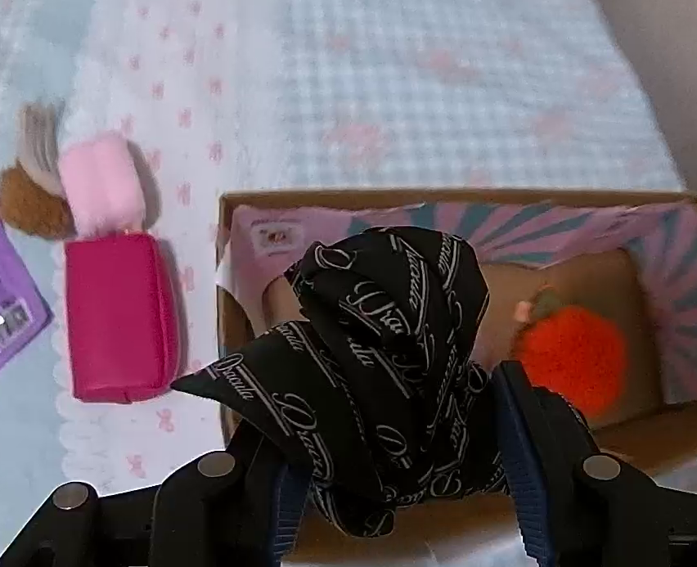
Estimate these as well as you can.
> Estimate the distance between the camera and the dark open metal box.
Dark open metal box not found.
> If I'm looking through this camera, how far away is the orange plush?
0.315 metres.
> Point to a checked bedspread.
<370, 31>
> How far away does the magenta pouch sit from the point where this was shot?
0.291 metres.
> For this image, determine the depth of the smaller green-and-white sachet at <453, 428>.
Smaller green-and-white sachet not found.
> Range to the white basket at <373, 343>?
White basket not visible.
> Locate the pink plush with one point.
<101, 186>
